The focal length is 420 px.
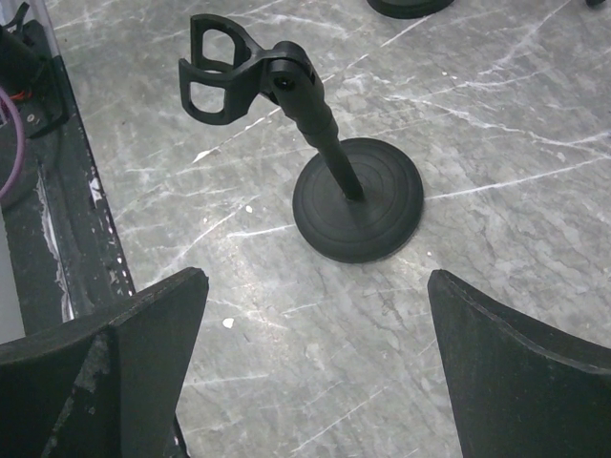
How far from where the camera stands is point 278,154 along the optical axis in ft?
1.35

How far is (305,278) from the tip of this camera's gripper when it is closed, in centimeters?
21.2

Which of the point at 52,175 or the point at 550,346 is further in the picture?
the point at 52,175

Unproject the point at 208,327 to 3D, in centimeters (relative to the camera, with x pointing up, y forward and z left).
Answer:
(-8.7, 37.1, 8.5)

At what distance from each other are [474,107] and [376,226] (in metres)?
0.15

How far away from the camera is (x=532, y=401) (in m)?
0.07

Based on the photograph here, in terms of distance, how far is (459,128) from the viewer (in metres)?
0.36

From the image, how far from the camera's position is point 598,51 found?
350 mm

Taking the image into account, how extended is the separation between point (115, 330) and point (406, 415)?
0.27 metres

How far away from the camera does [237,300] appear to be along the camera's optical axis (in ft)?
1.22

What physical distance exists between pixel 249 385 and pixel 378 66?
0.32 metres

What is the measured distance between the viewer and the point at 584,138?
32.9 centimetres

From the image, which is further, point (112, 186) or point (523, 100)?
point (112, 186)

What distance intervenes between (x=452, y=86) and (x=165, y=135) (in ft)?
1.00

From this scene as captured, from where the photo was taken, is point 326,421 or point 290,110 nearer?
point 290,110

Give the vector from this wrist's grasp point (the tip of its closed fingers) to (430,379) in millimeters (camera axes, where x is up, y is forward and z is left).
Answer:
(-94, 155, -90)

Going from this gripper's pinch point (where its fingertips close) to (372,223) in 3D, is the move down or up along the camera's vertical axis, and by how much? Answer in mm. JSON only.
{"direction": "up", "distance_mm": 22}

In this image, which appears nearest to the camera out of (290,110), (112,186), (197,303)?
(197,303)

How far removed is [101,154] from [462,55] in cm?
40.1

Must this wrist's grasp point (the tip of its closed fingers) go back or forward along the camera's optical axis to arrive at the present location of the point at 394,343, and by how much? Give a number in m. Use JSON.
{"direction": "forward", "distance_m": 0.171}

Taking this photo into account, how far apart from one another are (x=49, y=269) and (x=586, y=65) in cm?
55.3

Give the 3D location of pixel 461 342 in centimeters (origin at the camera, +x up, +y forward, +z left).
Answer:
(-3.1, 11.0, -4.2)

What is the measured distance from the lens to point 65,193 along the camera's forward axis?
47.4 centimetres

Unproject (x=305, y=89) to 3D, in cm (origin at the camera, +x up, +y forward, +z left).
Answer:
(7.1, 21.1, -0.1)

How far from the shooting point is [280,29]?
1.533 ft

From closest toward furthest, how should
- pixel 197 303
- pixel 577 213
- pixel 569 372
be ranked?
1. pixel 569 372
2. pixel 197 303
3. pixel 577 213

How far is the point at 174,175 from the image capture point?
1.445 feet
